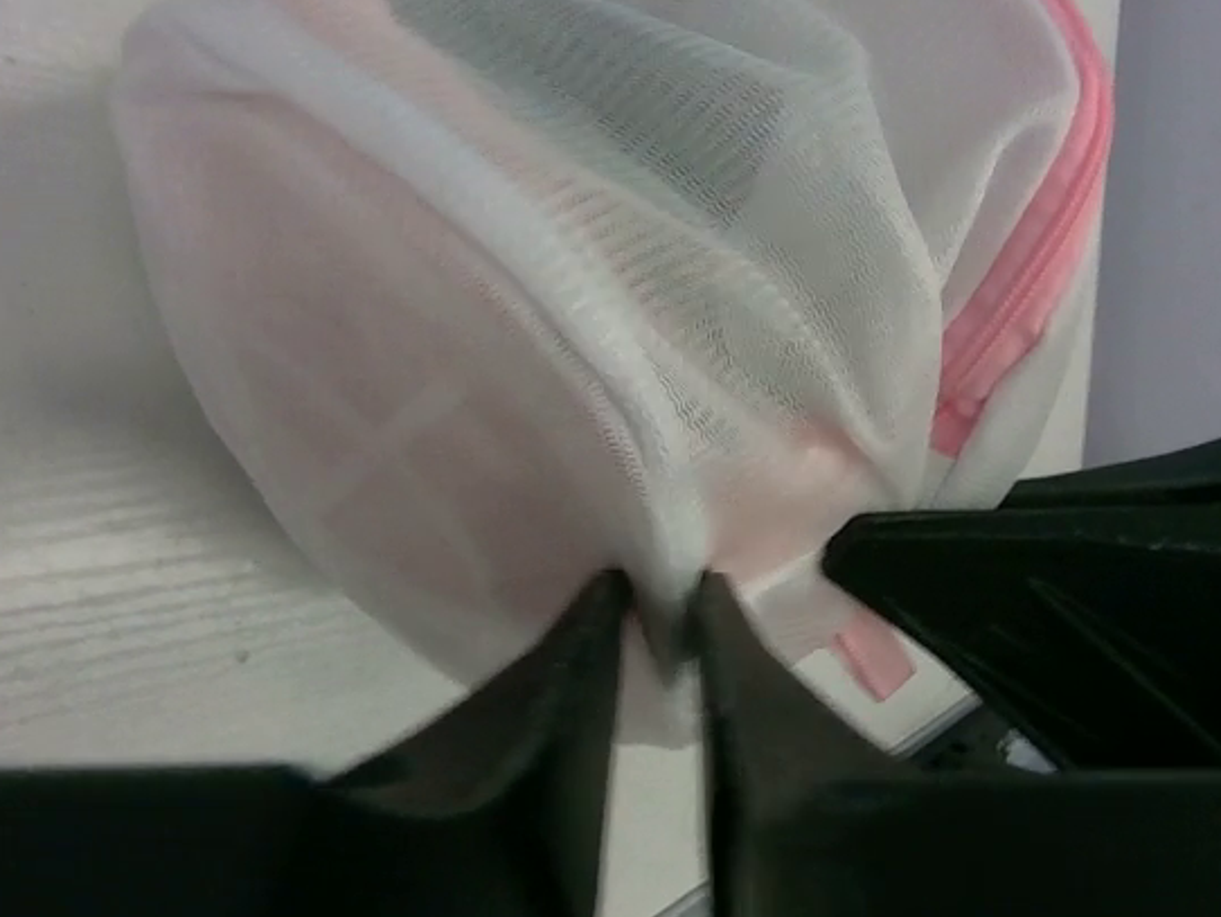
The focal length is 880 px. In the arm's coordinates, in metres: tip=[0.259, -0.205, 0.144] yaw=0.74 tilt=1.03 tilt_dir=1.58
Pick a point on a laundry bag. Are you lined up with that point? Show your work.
Laundry bag: pixel (643, 237)
Where the gripper would land if lowered straight down: (310, 473)
Offset right in the picture ≈ -0.012 m, after correcting for the viewing angle (in raw pixels, the point is right of the landing spot)
Offset up in the picture ≈ 0.055 m
Picture right, in the arm's axes = (cos(yaw), sin(yaw)) = (cos(0.74), sin(0.74)) = (0.738, 0.674)
Picture up, in the arm's axes = (-sin(yaw), cos(yaw)) = (-0.674, 0.738)
Move = offset right × picture right + offset up × picture up = -0.012 × (0.738, 0.674) + 0.055 × (-0.674, 0.738) = (-0.046, 0.033) m
Goal = tip + move = (0.259, -0.205) + (-0.046, 0.033) = (0.213, -0.172) m
Length of the move = √((-0.046)² + 0.033²) = 0.057 m
Lined up (within 0.02 m)? 0.057 ≥ 0.02, so no
